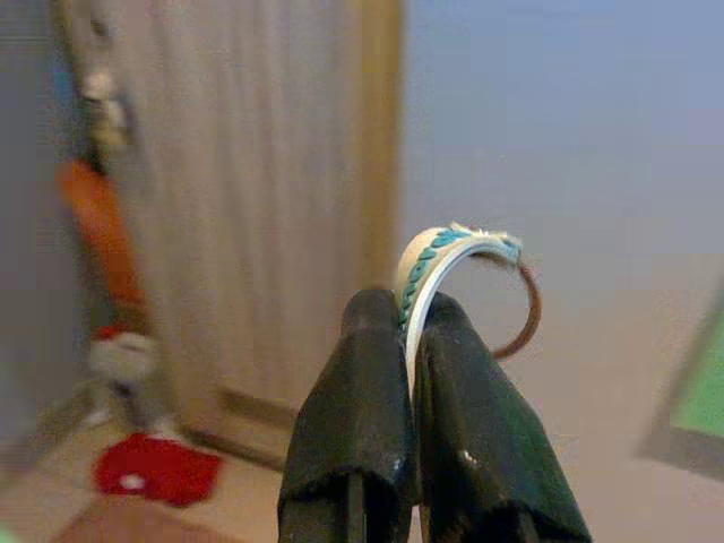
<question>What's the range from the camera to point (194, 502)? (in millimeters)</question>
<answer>863 millimeters</answer>
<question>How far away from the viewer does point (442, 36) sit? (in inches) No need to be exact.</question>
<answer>14 inches</answer>
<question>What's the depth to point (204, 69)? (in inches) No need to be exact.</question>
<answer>24 inches</answer>
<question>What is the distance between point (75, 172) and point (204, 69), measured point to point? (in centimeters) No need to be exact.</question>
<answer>42 centimeters</answer>
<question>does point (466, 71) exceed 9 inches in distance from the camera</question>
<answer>Yes</answer>
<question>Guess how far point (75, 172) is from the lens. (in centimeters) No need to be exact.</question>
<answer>85 centimeters</answer>
